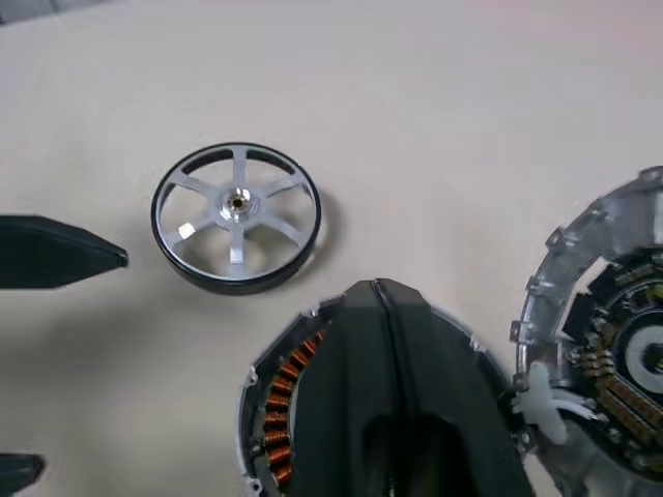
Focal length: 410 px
Tell me how wide the silvery spoked metal rotor at [238, 207] is. Measure in cm. -> 8.1 cm
